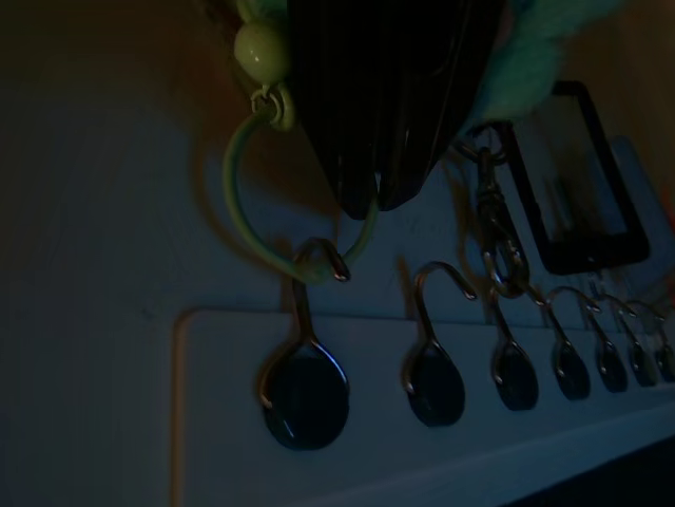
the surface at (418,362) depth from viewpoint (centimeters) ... 11.1
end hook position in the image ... (302,312)
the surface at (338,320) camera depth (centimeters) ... 9.9
